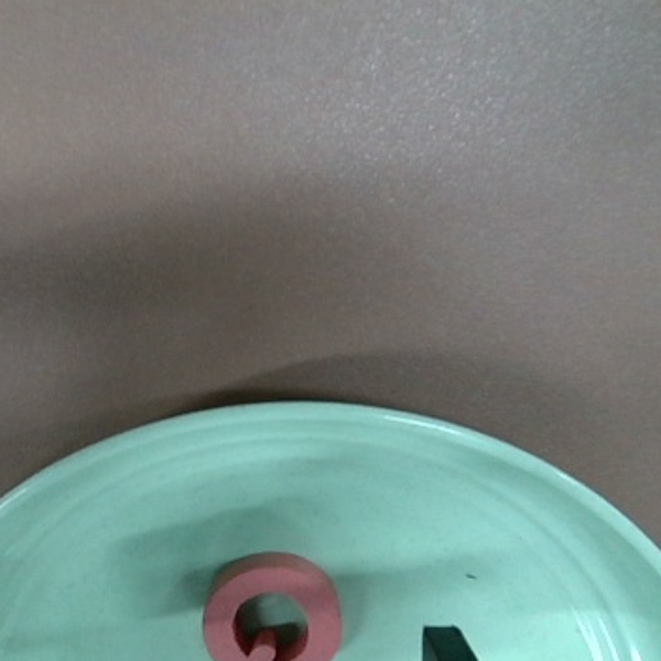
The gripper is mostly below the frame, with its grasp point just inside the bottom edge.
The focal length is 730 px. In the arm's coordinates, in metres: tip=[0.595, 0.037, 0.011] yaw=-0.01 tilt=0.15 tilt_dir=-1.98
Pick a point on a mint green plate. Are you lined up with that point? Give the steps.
Mint green plate: at (432, 522)
Where the gripper would land: (210, 625)
Error right in the image ≈ 0.052 m
Error up in the image ≈ 0.024 m
Image right, in the arm's axes = (cos(yaw), sin(yaw)) = (cos(-0.01), sin(-0.01)) = (1.000, -0.010)
Image up, in the arm's axes = (-sin(yaw), cos(yaw)) = (0.010, 1.000)
Move = error right × image right + error up × image up = 0.052 × (1.000, -0.010) + 0.024 × (0.010, 1.000) = (0.052, 0.023) m
Goal = tip + move = (0.595, 0.037) + (0.052, 0.023) = (0.647, 0.060) m
Length of the move = √(0.052² + 0.023²) = 0.057 m
Lined up (within 0.02 m)? 0.057 ≥ 0.02, so no
